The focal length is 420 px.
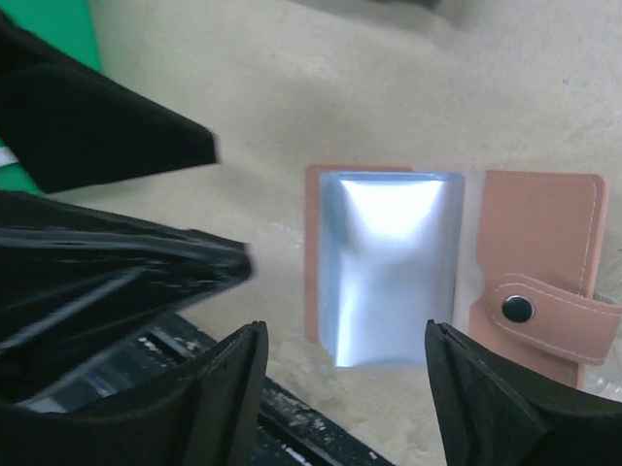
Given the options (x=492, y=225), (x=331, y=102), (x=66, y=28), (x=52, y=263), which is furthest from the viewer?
(x=66, y=28)

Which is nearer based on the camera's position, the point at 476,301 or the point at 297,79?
the point at 476,301

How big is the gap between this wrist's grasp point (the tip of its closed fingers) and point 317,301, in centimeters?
10.7

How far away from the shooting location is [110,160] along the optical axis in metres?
0.186

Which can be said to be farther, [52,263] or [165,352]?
[165,352]

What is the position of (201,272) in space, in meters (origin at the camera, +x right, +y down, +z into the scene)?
(-0.035, 0.013, 0.141)

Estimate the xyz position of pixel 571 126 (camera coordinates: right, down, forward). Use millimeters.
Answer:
(117, -48, 179)

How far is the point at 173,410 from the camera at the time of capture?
0.235ft

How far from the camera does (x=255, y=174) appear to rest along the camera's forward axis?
0.854 feet

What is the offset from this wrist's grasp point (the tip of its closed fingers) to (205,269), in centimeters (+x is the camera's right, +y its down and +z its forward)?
(-4.7, -1.6, -0.6)

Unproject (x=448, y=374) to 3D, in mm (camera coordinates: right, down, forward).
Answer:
(36, 37, 107)

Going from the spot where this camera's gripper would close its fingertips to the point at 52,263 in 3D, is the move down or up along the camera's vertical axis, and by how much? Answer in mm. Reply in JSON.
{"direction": "up", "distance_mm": 20}

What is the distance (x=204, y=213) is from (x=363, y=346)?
140 millimetres

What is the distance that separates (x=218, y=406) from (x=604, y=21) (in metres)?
0.207

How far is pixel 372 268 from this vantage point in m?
0.205

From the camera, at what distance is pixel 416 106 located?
21.0cm

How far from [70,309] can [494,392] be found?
11.5cm

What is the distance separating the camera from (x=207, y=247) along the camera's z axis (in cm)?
13.6

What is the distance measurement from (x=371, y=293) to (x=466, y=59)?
0.399 ft

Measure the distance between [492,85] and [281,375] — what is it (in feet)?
0.687

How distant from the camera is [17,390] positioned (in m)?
0.126

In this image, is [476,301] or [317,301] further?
[317,301]

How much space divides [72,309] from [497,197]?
0.177 metres

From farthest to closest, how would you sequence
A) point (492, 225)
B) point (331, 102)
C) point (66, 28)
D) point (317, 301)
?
point (66, 28) > point (317, 301) > point (331, 102) > point (492, 225)

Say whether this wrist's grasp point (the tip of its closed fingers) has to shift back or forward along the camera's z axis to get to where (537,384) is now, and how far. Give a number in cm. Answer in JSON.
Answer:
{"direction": "back", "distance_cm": 6.8}

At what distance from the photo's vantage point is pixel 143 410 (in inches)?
2.76

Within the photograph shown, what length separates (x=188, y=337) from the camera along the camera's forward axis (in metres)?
0.306
